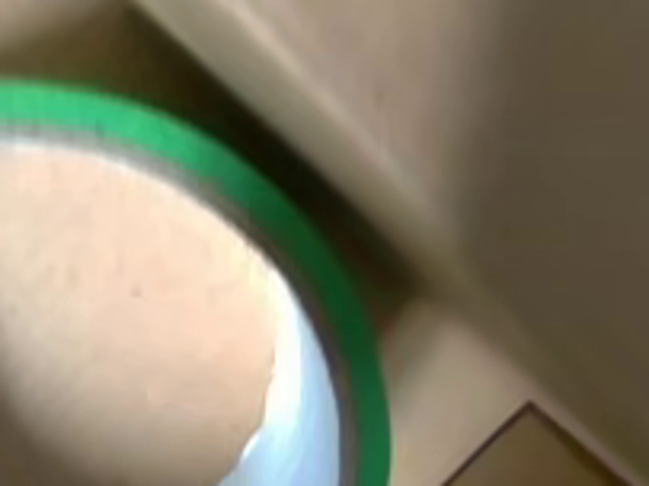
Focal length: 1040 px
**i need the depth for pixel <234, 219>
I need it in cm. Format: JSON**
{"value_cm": 11.1}

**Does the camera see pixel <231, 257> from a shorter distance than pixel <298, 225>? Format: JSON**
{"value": false}

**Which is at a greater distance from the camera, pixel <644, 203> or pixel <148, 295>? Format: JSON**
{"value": "pixel <148, 295>"}

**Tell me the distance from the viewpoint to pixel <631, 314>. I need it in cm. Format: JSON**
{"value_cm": 7.5}

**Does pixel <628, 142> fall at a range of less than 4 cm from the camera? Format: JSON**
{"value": false}

